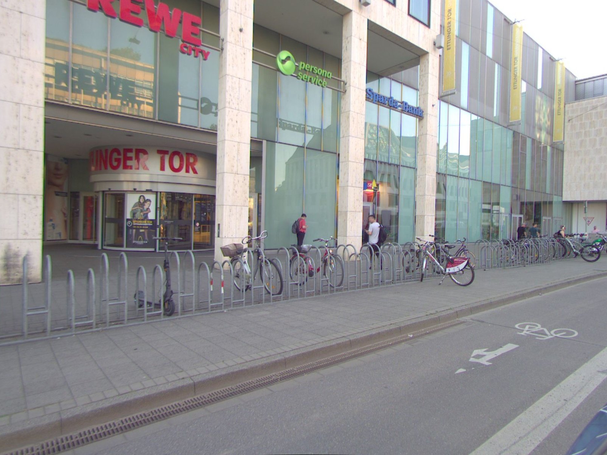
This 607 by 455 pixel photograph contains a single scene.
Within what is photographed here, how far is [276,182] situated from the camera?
630 inches

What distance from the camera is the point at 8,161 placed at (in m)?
7.83

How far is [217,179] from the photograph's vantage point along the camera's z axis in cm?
1118

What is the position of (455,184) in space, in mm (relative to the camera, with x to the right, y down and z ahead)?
(10131, -2740, 24838)

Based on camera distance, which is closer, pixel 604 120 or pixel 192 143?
pixel 192 143

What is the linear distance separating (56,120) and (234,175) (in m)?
5.89

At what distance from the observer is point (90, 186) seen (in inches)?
752

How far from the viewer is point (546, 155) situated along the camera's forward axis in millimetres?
39909

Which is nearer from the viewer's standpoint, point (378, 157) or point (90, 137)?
point (90, 137)

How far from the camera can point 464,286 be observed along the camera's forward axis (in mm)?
8512

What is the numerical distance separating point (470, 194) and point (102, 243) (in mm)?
22813

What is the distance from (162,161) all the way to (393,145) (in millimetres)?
12231

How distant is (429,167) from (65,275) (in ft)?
48.0

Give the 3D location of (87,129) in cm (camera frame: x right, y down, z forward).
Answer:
(-726, -318, 1279)

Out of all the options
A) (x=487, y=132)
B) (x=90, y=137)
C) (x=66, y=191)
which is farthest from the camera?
(x=487, y=132)

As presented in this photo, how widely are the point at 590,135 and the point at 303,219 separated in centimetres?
3631

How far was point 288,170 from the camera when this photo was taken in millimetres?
16311

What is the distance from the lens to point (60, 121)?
38.6 feet

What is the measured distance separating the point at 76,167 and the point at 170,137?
28.4 feet

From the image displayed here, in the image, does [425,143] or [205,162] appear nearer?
[205,162]

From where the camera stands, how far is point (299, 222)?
15.9 metres

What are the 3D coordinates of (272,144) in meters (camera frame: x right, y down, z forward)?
(-1.27, -3.37, 15.77)

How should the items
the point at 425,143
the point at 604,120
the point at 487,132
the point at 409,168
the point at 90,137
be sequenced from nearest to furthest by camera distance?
the point at 90,137 → the point at 425,143 → the point at 409,168 → the point at 487,132 → the point at 604,120
